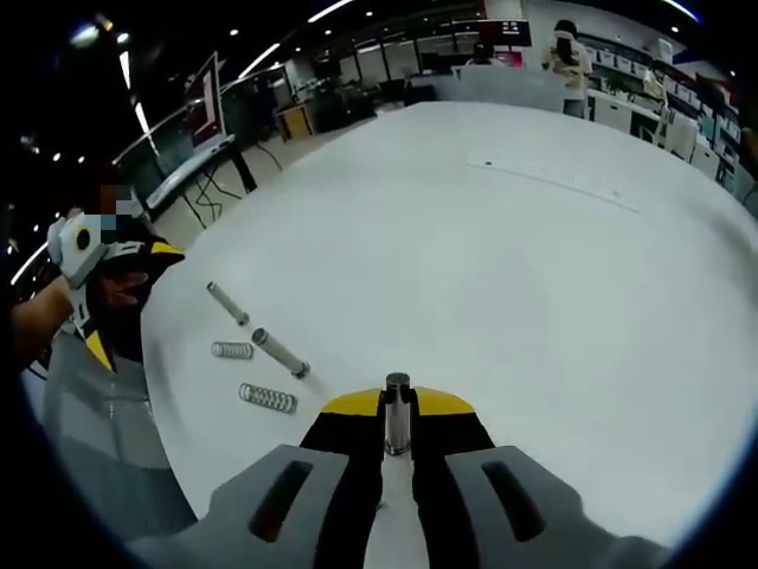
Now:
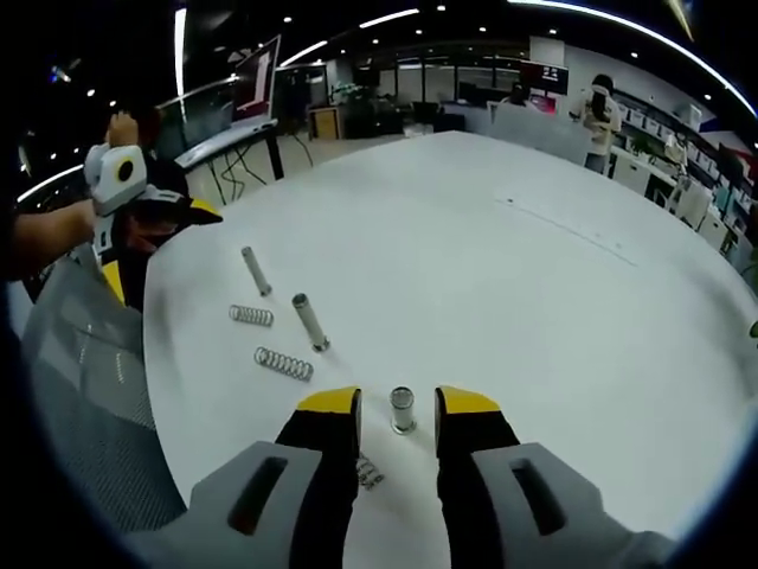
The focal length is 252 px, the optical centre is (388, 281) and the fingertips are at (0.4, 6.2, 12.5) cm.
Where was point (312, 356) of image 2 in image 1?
[293, 384]
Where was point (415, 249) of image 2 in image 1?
[390, 240]
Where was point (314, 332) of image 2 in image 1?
[288, 362]
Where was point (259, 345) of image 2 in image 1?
[243, 381]
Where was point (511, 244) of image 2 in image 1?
[497, 213]
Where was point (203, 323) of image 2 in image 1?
[194, 363]
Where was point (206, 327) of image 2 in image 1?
[197, 367]
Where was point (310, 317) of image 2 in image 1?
[278, 349]
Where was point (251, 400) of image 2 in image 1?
[246, 437]
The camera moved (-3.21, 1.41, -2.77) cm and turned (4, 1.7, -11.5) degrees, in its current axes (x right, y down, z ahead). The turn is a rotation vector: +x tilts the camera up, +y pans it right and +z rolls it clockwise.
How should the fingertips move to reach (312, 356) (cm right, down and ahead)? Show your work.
In image 1: (293, 384)
Lens distortion: too large to triangulate
Depth ≈ 19.8 cm
Right of the camera ≈ -6.5 cm
Down from the camera ≈ 6.3 cm
From the fingertips = (right, down, depth) − fingertips = (-6.5, 6.3, 19.8) − (0.4, 6.2, 12.5) = (-6.9, 0.1, 7.3) cm
If I closed now, would that point be between the fingertips? no
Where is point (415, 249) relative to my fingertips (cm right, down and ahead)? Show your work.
In image 1: (390, 240)
Lens distortion: small
Without the rotation = (390, 240) rotated by (-4, -1.7, 11.5) degrees = (389, 258)
Parallax in x = 389 − 415 = -26 px
Pixels from centre = 389 − 388 = 1 px
Depth = (focal length × move right − pixels from centre × move ahead) ÷ parallax = (252 × (-3.21) − 1 × (-2.77)) ÷ (-26) = (-808.92 − (-2.77)) ÷ (-26) = -806.15 ÷ (-26) = 31.0 cm
Right of the camera = (x − centre x) × depth ÷ focal length = (415 − 388) × 31.0 ÷ 252 = 3.3 cm
Down from the camera = (y − centre y) × depth ÷ focal length = (249 − 281) × 31.0 ÷ 252 = -3.9 cm
From the fingertips = (right, down, depth) − fingertips = (3.3, -3.9, 31.0) − (0.4, 6.2, 12.5) = (2.9, -10.1, 18.5) cm
If I closed now, would that point be between the fingertips? no
